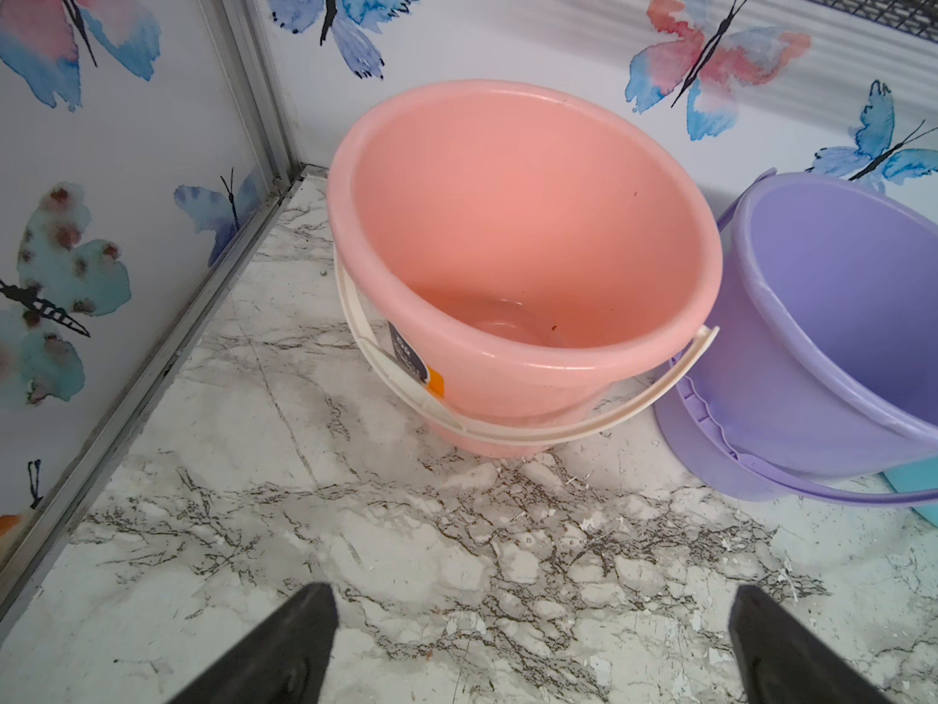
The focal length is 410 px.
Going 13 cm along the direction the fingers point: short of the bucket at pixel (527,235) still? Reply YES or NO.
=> YES
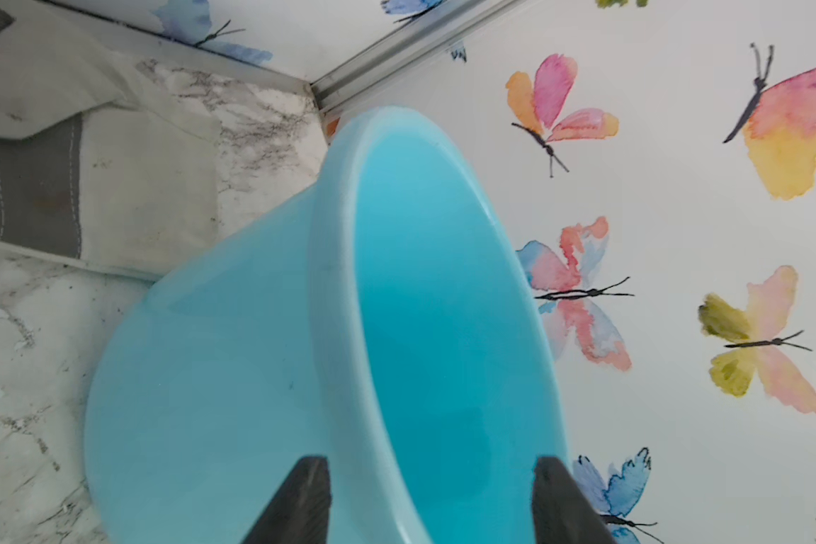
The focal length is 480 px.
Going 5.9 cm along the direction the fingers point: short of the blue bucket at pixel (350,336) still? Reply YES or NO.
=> NO
